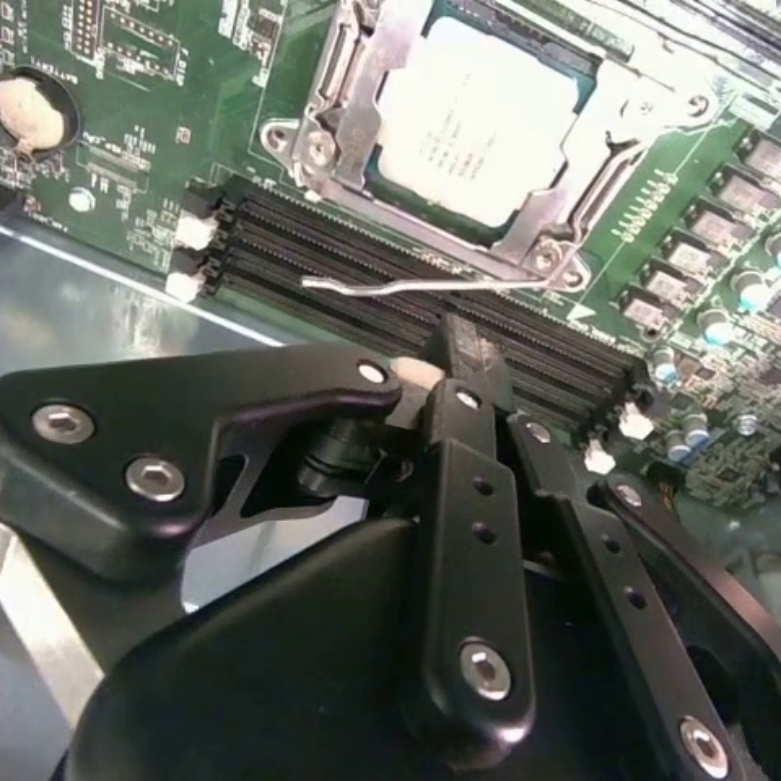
When you look at this photo, can you tell me which of the two, the cpu or the thin metal lever, is positioned farther away from the camera that took it?
1) the thin metal lever 2) the cpu
1)

how wide would u say the cpu is
1) 0.048 m 2) 0.087 m
1)

